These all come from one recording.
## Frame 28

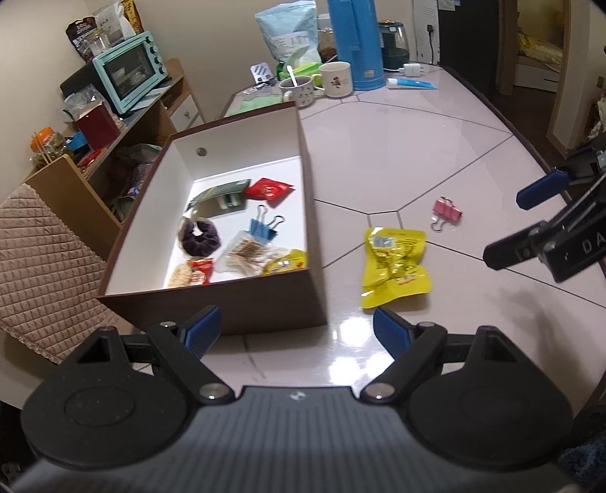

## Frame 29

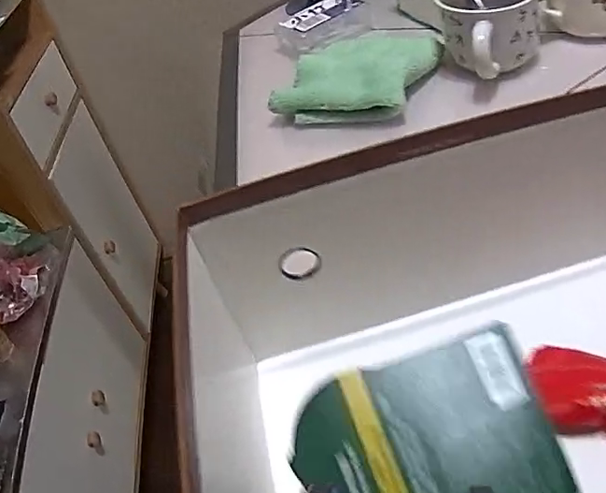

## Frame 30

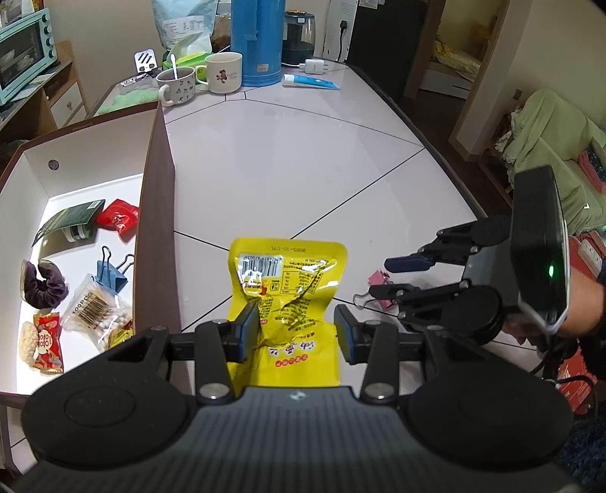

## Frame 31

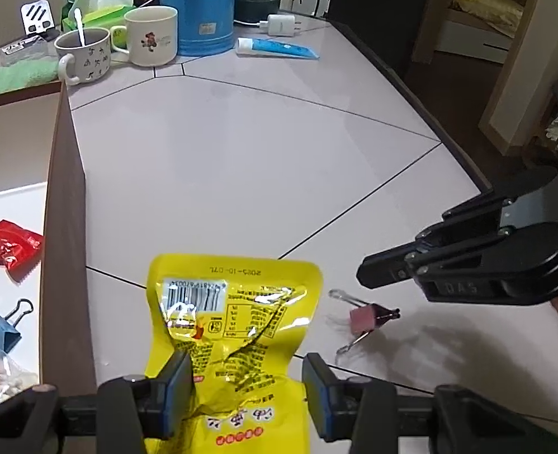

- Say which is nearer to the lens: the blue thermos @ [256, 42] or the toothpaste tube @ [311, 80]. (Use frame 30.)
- The blue thermos.
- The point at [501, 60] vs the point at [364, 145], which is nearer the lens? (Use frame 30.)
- The point at [364, 145].
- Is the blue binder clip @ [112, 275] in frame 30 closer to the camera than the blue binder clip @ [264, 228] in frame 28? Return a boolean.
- True
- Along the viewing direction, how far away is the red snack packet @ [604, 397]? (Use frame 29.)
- 293 millimetres.
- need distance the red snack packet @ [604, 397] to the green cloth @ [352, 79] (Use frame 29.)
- 343 millimetres.
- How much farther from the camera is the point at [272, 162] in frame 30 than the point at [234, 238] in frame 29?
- 91 millimetres.
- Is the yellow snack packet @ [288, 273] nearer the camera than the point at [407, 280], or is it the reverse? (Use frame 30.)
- The yellow snack packet @ [288, 273].
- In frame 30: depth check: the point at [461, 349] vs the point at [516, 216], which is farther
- The point at [516, 216].
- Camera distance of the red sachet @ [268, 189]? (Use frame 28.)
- 447 millimetres.
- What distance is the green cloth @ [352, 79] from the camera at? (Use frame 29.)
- 550 millimetres.
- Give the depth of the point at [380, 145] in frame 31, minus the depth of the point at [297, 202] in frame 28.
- 79 millimetres.
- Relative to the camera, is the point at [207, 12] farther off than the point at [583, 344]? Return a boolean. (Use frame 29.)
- True
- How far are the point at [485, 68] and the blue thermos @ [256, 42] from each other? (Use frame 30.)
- 1878 millimetres.
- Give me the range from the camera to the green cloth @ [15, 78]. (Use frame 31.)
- 507 millimetres.
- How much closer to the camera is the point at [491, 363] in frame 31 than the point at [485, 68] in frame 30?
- 1076 millimetres.
